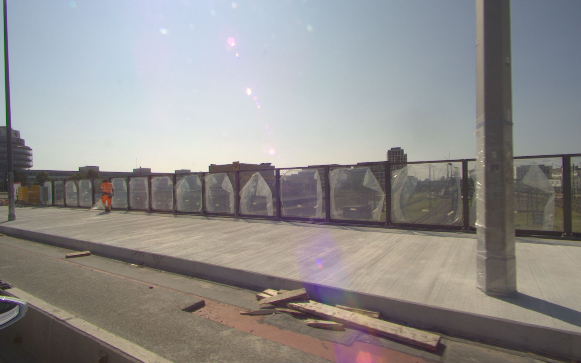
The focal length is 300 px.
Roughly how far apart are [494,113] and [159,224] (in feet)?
32.5

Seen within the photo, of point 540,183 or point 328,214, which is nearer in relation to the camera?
point 540,183

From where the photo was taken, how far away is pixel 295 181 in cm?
1062

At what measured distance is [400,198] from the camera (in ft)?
28.5

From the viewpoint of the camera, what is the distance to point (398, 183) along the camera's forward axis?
8706 millimetres

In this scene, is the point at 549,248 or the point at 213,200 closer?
the point at 549,248

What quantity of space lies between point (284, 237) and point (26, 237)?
9194 millimetres

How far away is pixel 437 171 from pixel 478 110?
185 inches

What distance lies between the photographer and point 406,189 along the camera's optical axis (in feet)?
28.2

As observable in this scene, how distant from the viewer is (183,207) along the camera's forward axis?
1383 centimetres

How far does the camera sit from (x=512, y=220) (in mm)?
3585

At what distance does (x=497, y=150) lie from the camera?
362 cm

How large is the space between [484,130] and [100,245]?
331 inches

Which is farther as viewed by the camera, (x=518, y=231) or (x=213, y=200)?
(x=213, y=200)

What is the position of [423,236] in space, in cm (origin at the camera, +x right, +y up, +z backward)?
(324, -116, -727)

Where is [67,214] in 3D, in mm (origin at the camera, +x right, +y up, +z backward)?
(-10917, -1310, -14529)

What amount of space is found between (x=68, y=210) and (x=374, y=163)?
667 inches

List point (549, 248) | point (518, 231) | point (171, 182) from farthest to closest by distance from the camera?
point (171, 182), point (549, 248), point (518, 231)

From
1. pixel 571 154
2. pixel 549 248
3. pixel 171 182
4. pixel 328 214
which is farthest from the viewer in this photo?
pixel 171 182

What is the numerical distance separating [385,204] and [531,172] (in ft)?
11.6

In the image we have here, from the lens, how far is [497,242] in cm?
362

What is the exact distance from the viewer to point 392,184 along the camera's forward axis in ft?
29.0

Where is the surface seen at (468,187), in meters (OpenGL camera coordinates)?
(4.61, -0.01, -7.71)
